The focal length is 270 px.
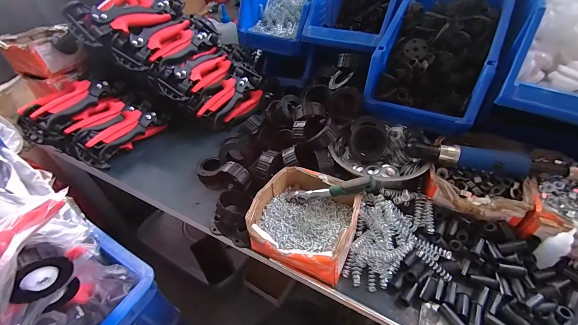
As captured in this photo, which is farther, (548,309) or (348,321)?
(348,321)

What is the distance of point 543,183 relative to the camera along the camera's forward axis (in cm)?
42.3

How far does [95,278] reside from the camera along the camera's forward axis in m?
0.515

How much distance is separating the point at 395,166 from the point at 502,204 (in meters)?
0.163

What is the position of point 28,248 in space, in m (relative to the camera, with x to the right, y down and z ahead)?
(-0.335, 0.111, 0.341)

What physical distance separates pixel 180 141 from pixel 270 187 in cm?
34.3

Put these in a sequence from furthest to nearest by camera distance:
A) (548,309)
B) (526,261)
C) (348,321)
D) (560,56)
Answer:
(348,321)
(560,56)
(526,261)
(548,309)

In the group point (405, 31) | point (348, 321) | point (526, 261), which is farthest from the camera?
point (348, 321)

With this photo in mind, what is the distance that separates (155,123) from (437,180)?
639 mm

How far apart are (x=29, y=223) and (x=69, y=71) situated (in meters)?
0.482

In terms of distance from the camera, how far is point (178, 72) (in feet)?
2.102

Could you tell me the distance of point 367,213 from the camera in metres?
0.443

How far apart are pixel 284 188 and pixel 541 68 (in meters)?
0.468

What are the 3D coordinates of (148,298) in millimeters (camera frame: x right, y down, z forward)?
(-269, 260, 507)

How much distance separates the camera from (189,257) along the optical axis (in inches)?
32.99

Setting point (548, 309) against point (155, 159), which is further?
point (155, 159)

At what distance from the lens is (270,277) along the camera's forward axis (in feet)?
2.765

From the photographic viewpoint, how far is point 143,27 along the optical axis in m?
0.621

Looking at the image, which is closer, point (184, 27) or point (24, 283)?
point (24, 283)

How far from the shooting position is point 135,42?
60.7 centimetres

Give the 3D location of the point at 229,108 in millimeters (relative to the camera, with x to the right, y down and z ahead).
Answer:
(-148, -135, 667)

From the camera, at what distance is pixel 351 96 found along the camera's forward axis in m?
0.534

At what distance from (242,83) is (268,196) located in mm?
359
